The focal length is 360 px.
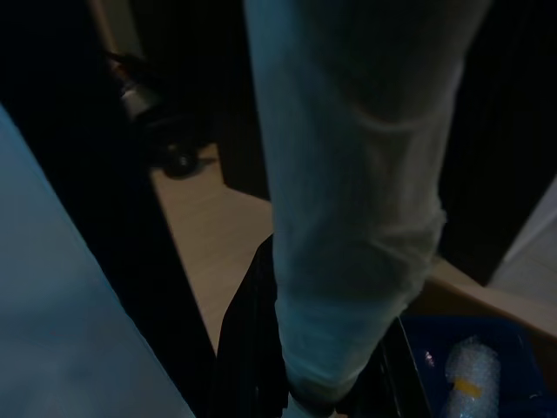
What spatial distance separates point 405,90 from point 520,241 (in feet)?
3.574

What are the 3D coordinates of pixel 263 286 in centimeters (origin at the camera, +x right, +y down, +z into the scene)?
(-0.4, 1.8, 7.9)

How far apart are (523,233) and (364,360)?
3.364 ft

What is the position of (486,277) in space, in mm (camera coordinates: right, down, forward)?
(573, 197, 975)

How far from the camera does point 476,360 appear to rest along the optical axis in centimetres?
55.9

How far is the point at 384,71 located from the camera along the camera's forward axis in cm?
3.7

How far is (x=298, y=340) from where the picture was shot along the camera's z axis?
6.1cm

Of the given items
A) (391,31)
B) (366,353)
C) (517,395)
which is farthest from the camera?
(517,395)

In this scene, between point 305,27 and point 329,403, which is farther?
point 329,403

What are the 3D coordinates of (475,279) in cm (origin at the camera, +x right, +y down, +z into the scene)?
(56.3, 21.1, 100.9)

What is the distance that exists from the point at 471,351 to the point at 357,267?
2.105ft

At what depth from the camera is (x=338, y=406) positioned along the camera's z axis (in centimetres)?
7.2

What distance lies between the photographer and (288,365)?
0.212 ft

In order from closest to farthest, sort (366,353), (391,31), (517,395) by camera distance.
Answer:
(391,31), (366,353), (517,395)

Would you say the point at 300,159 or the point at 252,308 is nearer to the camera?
the point at 300,159

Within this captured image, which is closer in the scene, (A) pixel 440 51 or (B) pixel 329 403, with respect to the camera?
(A) pixel 440 51

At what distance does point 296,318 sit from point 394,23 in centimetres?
4.6

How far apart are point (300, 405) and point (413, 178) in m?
0.054

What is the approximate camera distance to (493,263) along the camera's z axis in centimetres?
93.5

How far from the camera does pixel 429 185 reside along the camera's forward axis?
0.168 feet

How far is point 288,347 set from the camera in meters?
0.063

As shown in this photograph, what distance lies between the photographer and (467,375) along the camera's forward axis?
0.550 m
